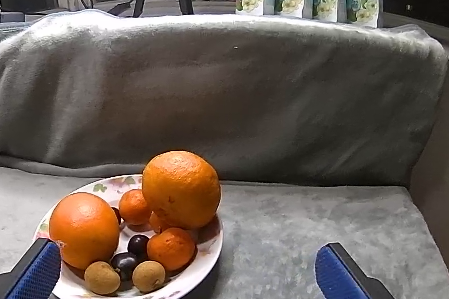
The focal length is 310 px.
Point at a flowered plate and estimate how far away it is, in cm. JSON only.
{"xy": [71, 290], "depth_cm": 22.2}
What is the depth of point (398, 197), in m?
0.320
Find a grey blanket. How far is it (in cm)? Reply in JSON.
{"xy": [87, 93], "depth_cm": 35.1}
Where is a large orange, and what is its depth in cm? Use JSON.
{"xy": [179, 184], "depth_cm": 24.6}
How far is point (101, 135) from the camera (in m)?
0.383
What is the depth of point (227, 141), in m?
0.368
